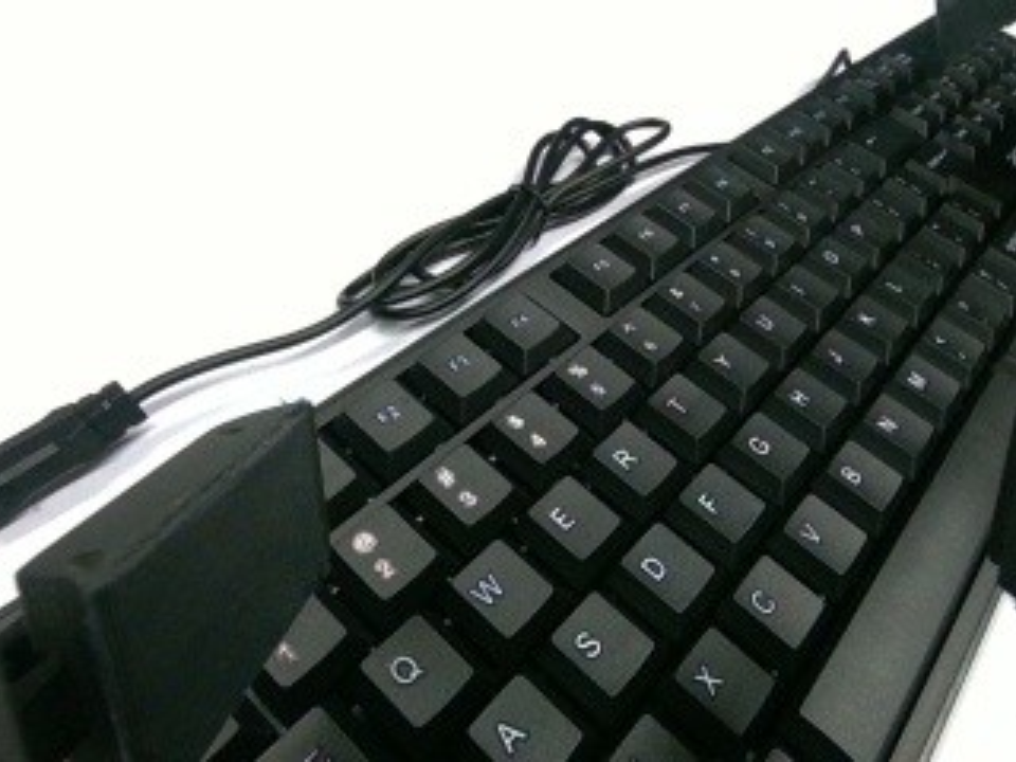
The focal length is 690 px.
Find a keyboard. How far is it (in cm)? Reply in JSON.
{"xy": [658, 471], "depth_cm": 14.0}
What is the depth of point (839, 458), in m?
0.15
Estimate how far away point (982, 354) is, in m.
0.18
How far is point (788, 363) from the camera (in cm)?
17.1
